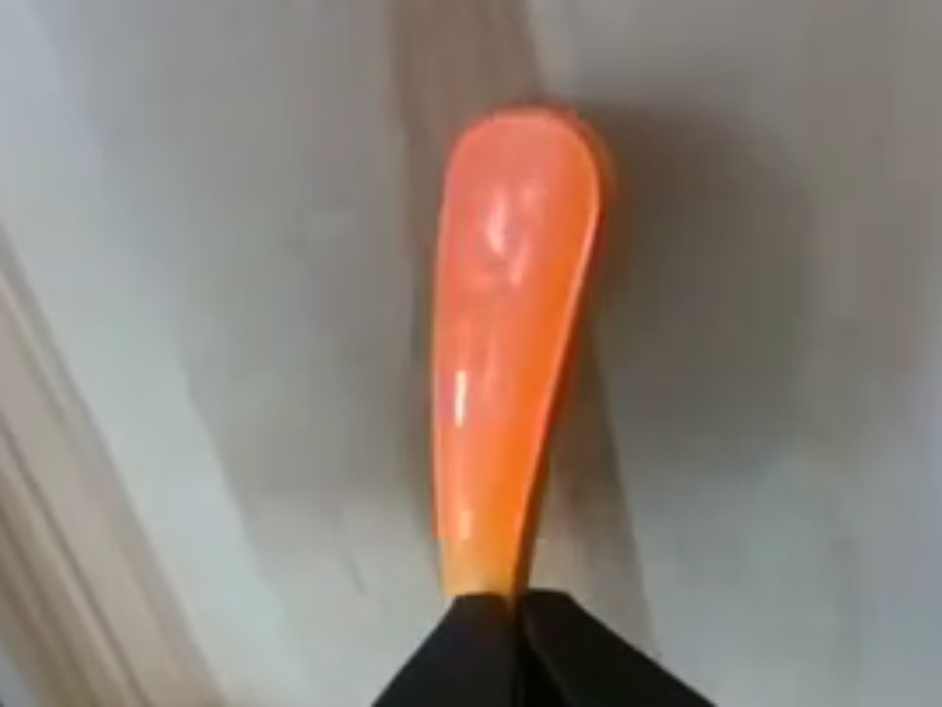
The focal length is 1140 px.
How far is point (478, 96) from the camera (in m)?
0.086
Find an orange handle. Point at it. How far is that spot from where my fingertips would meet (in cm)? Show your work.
Where the fingertips would meet: at (522, 649), depth: about 11.0 cm
Orange handle: at (523, 197), depth: about 8.5 cm
Ahead = object depth - fingertip depth = 8.5 - 11.0 = -2.5 cm
Right of the fingertips: about -0.2 cm
Down from the fingertips: about -3.8 cm
Total distance = sqrt(ahead^2 + right^2 + down^2) = sqrt((-2.5)^2 + (-0.2)^2 + (-3.8)^2) = 4.6 cm
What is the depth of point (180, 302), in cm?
10.4
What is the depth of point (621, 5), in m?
0.080
